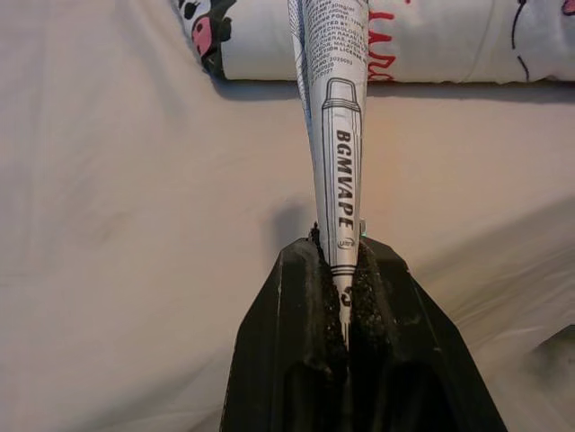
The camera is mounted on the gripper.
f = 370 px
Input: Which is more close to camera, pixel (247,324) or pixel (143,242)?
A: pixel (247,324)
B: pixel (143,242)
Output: A
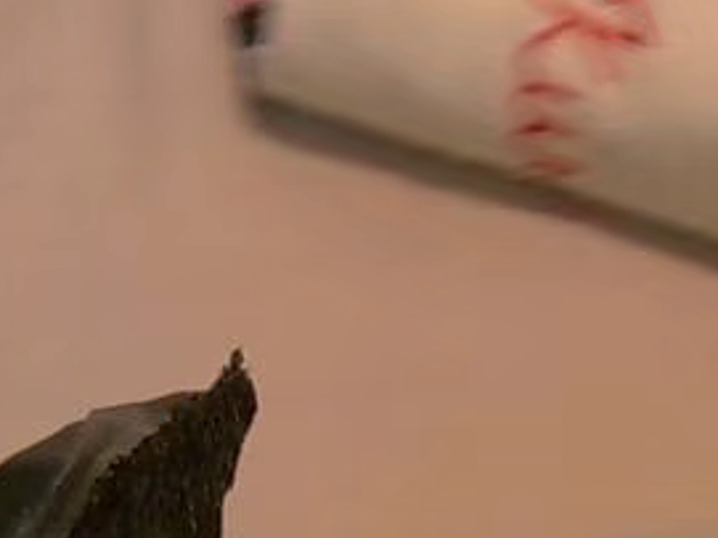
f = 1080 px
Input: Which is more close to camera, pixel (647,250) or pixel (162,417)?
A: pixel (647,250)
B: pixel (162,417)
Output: B
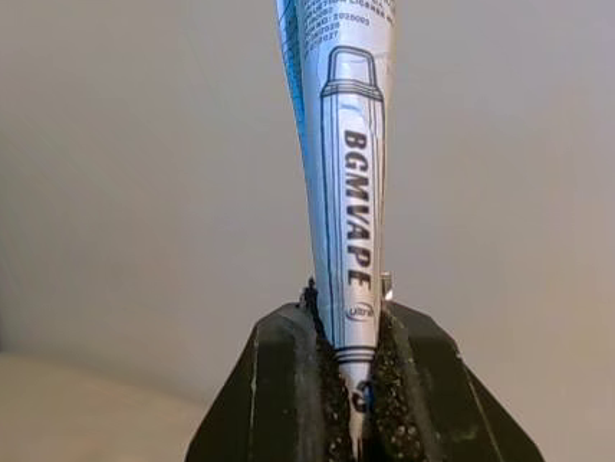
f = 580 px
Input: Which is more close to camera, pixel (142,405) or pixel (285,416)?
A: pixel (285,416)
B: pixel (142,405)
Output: A
